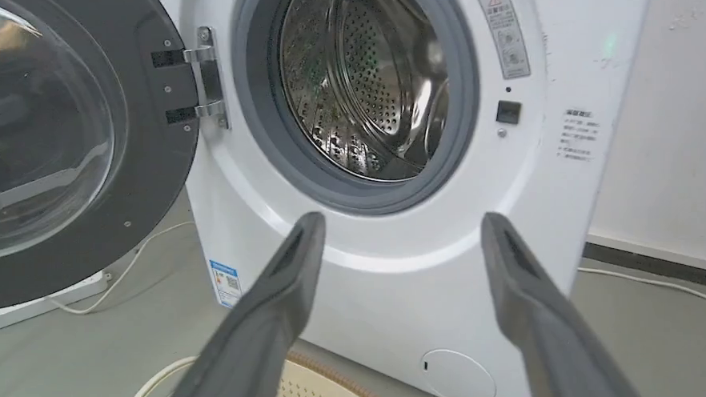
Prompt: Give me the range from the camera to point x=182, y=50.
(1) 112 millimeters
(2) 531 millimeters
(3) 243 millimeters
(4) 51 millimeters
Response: (2) 531 millimeters

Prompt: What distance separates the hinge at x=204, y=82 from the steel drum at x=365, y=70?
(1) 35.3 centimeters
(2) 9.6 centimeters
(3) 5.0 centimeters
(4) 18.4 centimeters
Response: (1) 35.3 centimeters

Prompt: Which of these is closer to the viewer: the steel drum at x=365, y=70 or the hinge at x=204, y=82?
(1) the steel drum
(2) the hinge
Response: (2) the hinge

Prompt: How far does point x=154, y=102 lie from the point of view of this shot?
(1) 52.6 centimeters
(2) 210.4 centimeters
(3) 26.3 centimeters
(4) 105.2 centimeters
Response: (1) 52.6 centimeters

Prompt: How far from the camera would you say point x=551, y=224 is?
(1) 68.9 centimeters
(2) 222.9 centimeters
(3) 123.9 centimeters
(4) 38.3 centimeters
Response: (4) 38.3 centimeters

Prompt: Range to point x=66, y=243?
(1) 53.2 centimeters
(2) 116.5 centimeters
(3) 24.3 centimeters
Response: (1) 53.2 centimeters

